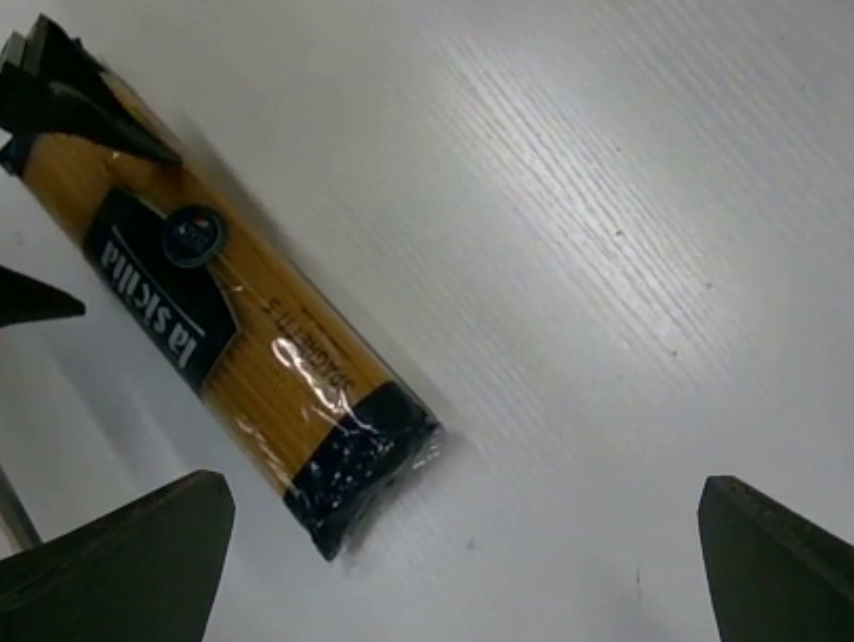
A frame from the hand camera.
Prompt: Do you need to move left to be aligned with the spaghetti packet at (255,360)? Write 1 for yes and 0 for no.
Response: 1

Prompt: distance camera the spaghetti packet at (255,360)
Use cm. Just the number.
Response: 36.0

